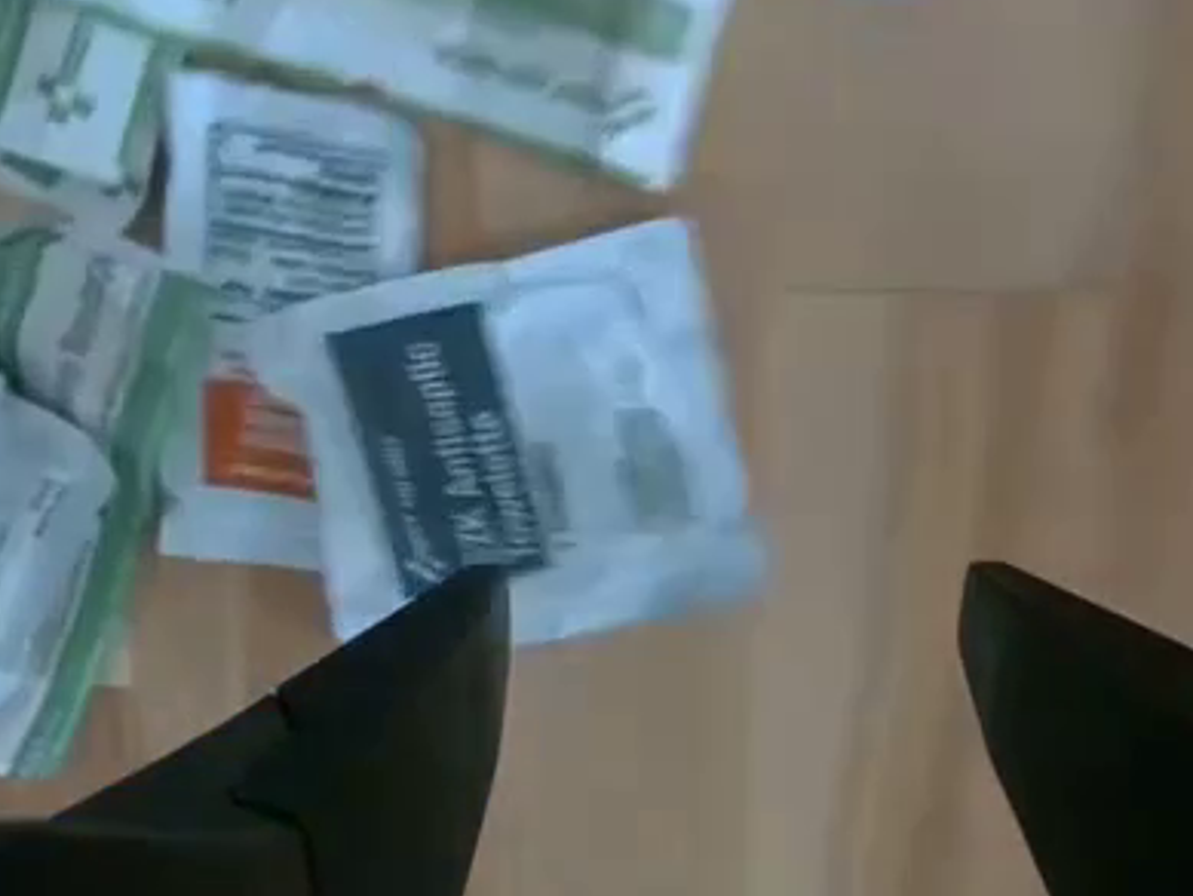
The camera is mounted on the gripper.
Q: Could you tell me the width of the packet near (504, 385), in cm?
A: 5.4 cm
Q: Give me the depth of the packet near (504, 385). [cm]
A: 12.7 cm
